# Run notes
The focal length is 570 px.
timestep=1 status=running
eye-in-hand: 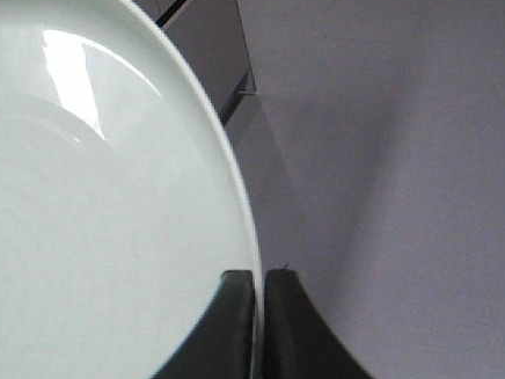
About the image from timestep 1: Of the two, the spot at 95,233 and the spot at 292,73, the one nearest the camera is the spot at 95,233.
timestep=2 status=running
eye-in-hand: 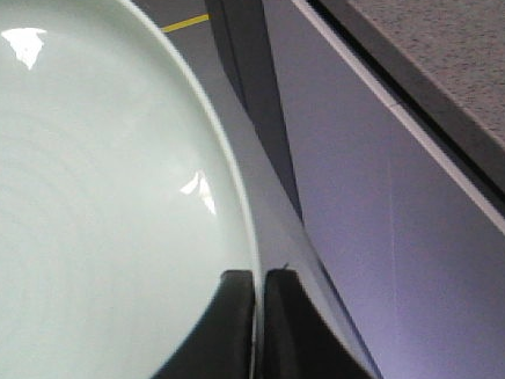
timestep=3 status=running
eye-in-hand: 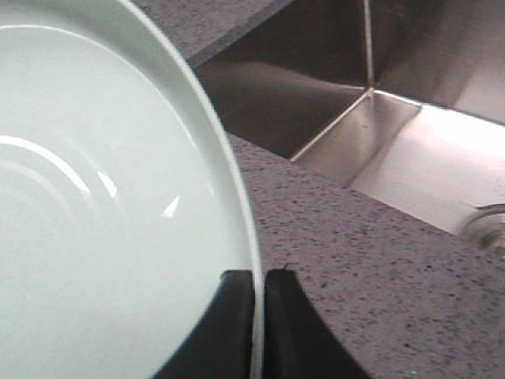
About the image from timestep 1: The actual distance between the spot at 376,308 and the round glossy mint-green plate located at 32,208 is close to 1.186m.
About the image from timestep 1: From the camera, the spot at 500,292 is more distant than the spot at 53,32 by 1.075m.
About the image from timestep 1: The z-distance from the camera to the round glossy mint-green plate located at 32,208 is 0.159m.
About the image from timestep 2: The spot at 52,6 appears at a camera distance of 0.154m.
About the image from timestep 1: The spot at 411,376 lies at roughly 1.138m from the camera.
